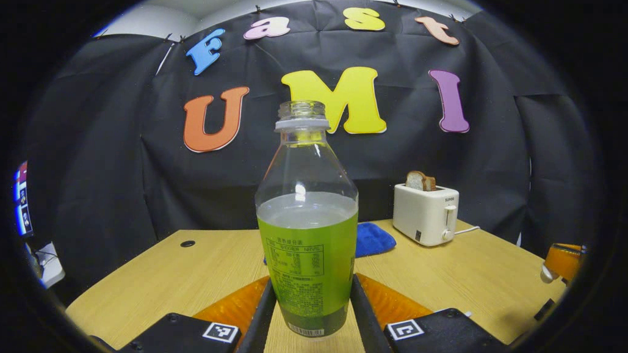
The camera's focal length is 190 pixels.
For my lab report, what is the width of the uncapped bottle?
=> 0.052 metres
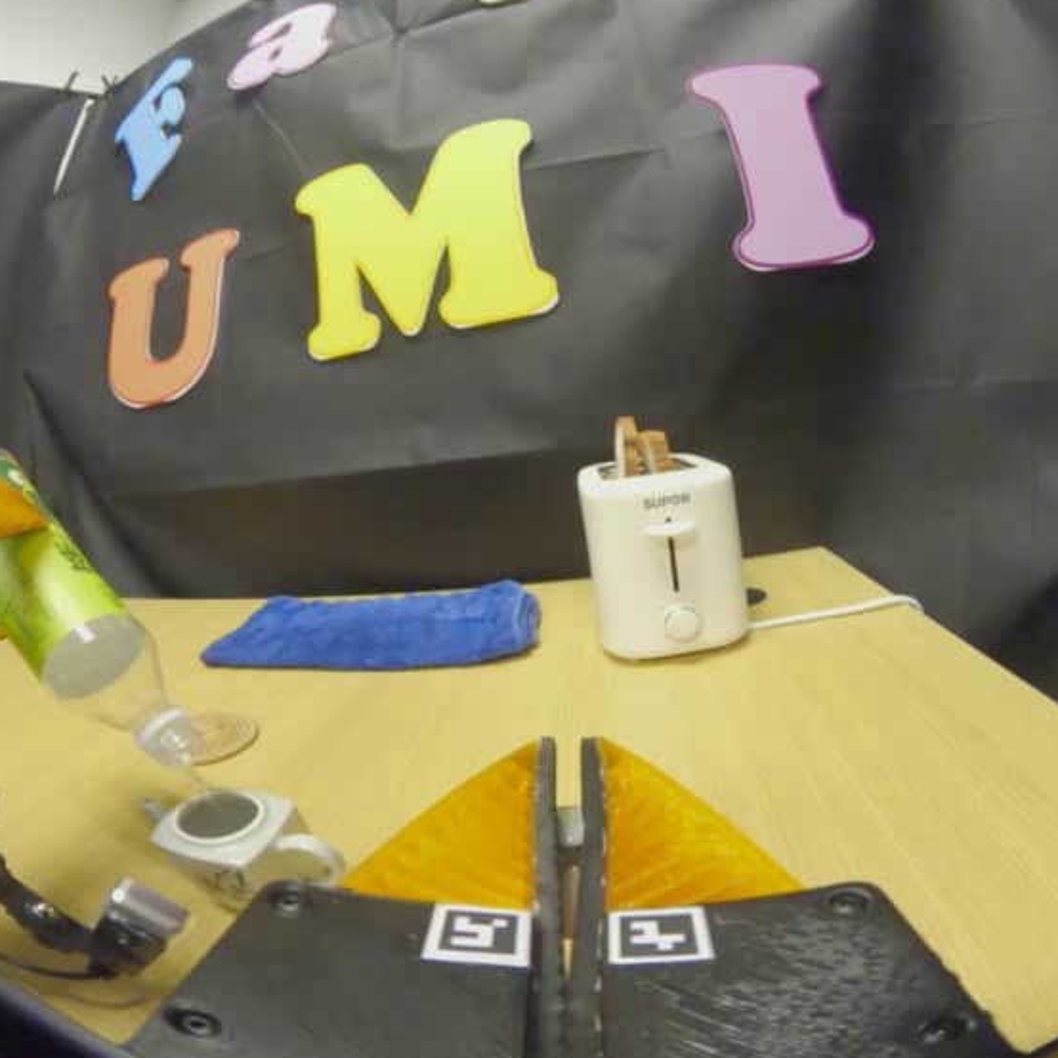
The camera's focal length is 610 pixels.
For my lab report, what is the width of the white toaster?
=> 0.120 metres
